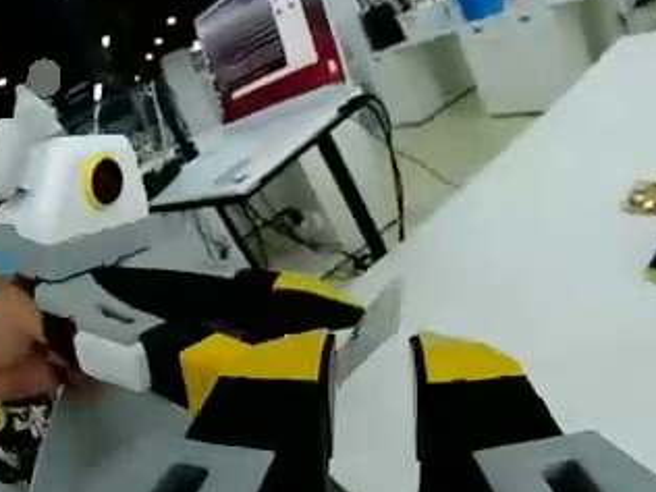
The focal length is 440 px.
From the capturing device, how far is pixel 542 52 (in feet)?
7.51

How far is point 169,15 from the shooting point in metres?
4.37

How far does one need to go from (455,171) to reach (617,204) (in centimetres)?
216.9

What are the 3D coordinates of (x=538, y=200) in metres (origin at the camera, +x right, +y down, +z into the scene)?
(0.249, -0.046, 0.478)

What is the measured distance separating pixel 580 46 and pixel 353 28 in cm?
210.4

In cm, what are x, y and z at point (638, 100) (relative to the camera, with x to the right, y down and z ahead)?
(49.6, -20.7, 54.5)

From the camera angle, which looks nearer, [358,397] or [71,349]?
[71,349]

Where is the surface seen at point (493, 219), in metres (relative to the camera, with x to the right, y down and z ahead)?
(0.196, -0.027, 0.499)

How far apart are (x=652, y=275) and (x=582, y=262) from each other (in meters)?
0.07

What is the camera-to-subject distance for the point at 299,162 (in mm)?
1983

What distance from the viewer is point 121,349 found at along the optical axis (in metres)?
0.15

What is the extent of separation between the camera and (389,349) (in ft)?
1.30

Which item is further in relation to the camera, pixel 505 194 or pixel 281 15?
pixel 281 15

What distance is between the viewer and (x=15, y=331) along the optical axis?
0.575ft

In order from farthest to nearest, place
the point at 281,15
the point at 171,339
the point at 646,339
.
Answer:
the point at 281,15
the point at 646,339
the point at 171,339

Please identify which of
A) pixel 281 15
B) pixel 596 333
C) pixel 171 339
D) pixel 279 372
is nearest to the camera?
pixel 279 372

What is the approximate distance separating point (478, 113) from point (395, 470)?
329.5 cm

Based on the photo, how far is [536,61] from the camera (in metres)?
2.37

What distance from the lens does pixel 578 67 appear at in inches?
90.27

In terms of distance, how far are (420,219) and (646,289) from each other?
1929 millimetres

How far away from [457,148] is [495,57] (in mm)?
681

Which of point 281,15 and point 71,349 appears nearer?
point 71,349

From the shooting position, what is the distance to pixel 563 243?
39.2cm
